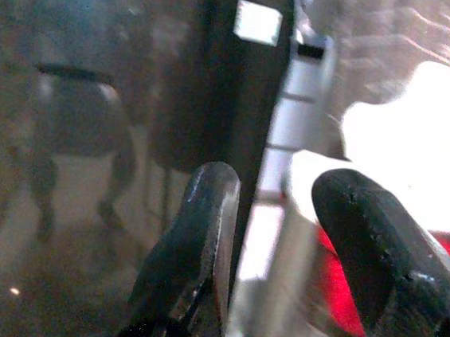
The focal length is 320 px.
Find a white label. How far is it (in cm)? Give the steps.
Position in the image: (257, 21)
Endpoints: (235, 18), (280, 27)
Size in the image = sqrt((280 - 235)^2 + (27 - 18)^2) = 46 px
Actual size ≈ 6.8 cm
Depth = focal length * actual size / size in the image = 320 * 6.8 / 46 = 47.3 cm
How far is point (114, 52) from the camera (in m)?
0.435
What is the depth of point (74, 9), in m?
0.402
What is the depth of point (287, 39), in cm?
49.8
